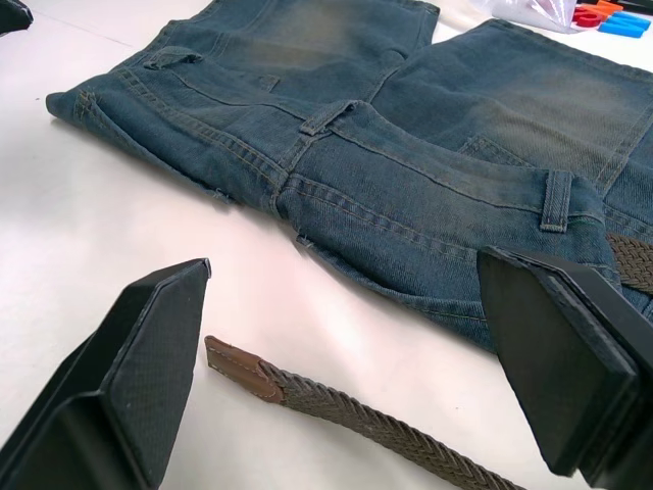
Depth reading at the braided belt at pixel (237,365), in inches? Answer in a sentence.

The depth is 6.8 inches.

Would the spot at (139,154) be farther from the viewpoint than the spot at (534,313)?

Yep

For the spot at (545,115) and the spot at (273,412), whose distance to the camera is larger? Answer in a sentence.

The spot at (545,115) lies farther out.

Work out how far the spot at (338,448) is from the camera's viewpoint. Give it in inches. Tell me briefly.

Maybe 6.4 inches.

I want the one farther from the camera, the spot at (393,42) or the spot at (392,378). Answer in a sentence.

The spot at (393,42), it's more distant.

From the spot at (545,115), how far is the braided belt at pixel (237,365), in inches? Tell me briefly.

Close to 11.5 inches.

